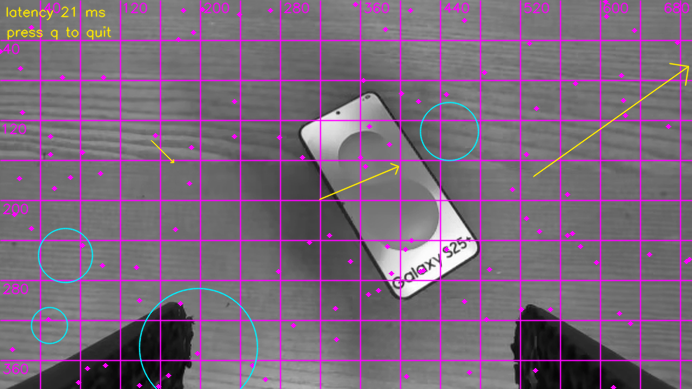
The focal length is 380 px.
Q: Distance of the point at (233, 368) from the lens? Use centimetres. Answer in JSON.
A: {"estimate_cm": 26.9}
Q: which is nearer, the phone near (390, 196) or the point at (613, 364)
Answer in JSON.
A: {"estimate": "point at (613, 364)"}
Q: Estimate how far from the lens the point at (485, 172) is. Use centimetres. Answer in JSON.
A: {"estimate_cm": 30.9}
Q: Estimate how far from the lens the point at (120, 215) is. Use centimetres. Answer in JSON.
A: {"estimate_cm": 30.2}
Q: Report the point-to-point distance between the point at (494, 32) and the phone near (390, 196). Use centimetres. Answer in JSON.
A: {"estimate_cm": 19.2}
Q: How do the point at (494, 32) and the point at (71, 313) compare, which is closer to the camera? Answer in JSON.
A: {"estimate": "point at (71, 313)"}
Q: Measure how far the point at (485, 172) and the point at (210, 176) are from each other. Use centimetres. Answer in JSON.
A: {"estimate_cm": 22.3}
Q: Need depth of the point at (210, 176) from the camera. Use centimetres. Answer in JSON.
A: {"estimate_cm": 31.1}
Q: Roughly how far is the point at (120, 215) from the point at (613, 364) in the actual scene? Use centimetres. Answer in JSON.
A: {"estimate_cm": 32.6}
